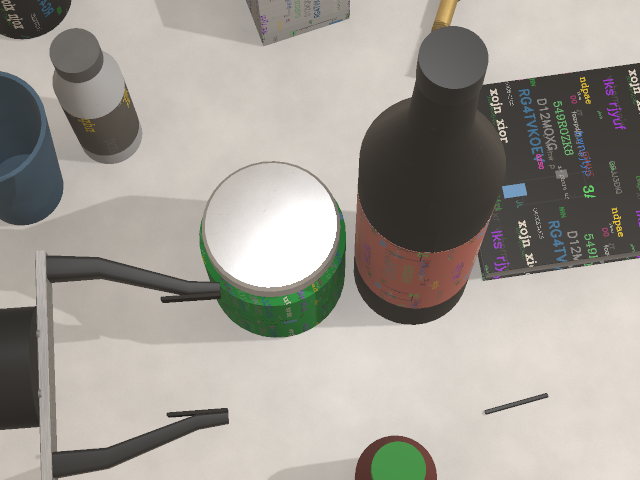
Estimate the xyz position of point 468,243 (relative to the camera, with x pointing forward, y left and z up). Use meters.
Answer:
(0.647, -0.080, -0.002)

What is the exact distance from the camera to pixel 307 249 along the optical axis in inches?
27.30

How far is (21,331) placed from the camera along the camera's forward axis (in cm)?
65.7

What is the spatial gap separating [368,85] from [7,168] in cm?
25.5

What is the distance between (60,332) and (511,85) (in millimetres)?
346

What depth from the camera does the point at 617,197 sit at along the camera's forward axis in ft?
2.595

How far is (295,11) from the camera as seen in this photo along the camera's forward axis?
81.9 cm

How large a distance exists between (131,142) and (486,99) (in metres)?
0.243

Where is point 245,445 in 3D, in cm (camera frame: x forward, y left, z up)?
(75.8, 4.7, -13.0)

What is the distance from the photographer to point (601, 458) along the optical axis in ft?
2.471

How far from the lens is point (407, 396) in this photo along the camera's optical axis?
2.517 feet

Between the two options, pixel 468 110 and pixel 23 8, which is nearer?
pixel 468 110

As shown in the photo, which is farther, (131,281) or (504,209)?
(504,209)

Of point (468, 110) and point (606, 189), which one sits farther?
point (606, 189)

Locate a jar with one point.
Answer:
(274,248)

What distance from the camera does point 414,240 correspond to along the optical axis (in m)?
0.625

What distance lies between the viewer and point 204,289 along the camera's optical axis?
0.693 meters

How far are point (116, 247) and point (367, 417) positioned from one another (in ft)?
0.665
